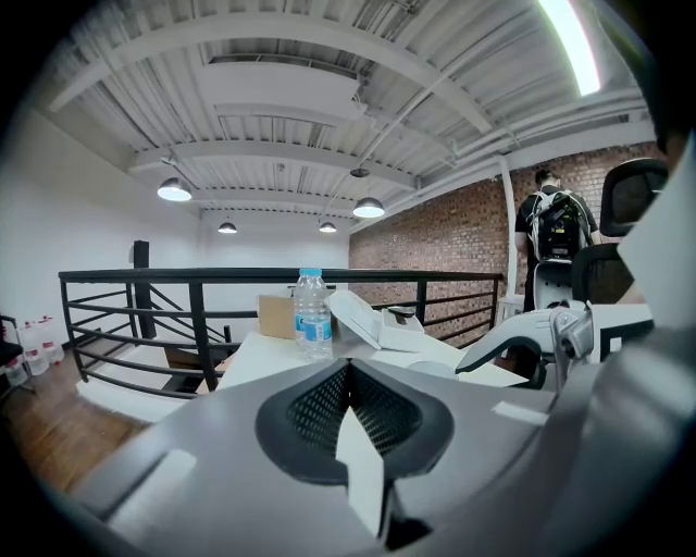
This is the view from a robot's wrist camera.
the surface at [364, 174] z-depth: 2.19m
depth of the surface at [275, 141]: 2.06m
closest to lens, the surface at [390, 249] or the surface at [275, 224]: the surface at [390, 249]
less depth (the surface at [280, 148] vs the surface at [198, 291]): the surface at [198, 291]
